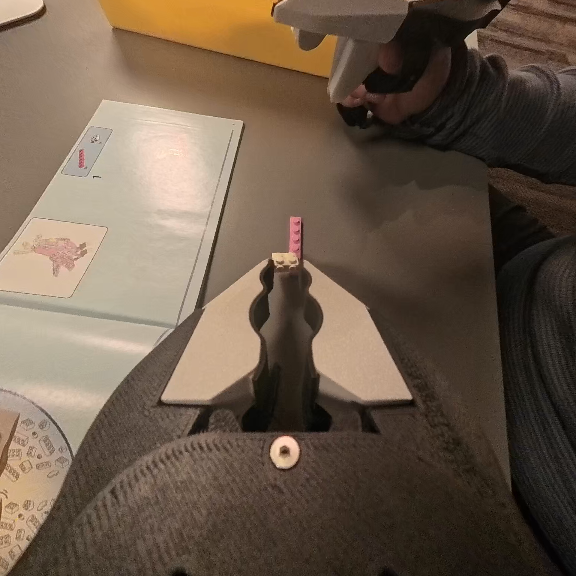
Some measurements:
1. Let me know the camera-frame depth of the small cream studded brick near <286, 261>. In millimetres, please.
Roughly 153 millimetres.
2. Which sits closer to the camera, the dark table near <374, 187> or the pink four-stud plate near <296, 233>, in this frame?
The pink four-stud plate.
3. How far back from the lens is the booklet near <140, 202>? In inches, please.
Roughly 7.1 inches.
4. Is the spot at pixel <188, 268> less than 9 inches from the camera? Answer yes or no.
Yes.
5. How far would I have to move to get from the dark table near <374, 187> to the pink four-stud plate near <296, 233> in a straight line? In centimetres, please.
Roughly 8.9 centimetres.
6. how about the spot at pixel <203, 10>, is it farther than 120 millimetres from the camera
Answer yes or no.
Yes.
